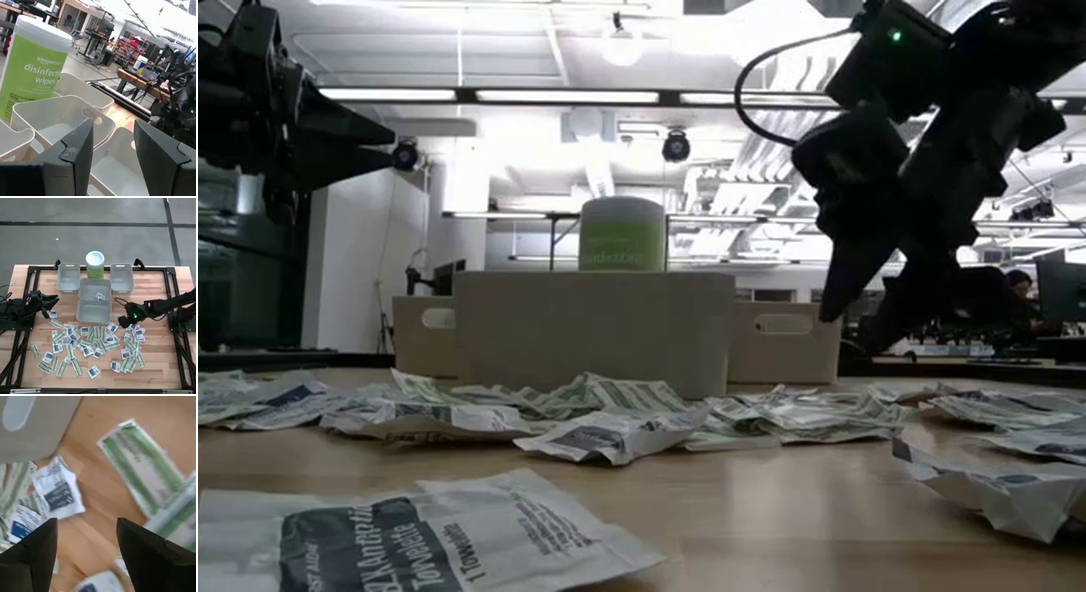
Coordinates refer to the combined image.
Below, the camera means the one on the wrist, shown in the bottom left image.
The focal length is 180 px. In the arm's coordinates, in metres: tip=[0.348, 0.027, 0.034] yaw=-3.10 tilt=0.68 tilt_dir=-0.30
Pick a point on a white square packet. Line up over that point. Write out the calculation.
White square packet: pixel (58, 494)
Where the gripper would land: (117, 512)
Gap right in the image ≈ -0.058 m
Gap up in the image ≈ 0.009 m
Image right, in the arm's axes = (cos(yaw), sin(yaw)) = (cos(-3.10), sin(-3.10)) = (-0.999, -0.042)
Image up, in the arm's axes = (-sin(yaw), cos(yaw)) = (0.042, -0.999)
Move = gap right × image right + gap up × image up = -0.058 × (-0.999, -0.042) + 0.009 × (0.042, -0.999) = (0.058, -0.007) m
Target = tip + move = (0.348, 0.027) + (0.058, -0.007) = (0.406, 0.020) m
Distance to move = √(0.058² + (-0.007)²) = 0.058 m
Lined up to begin with (within 0.02 m)? 0.058 ≥ 0.02, so no
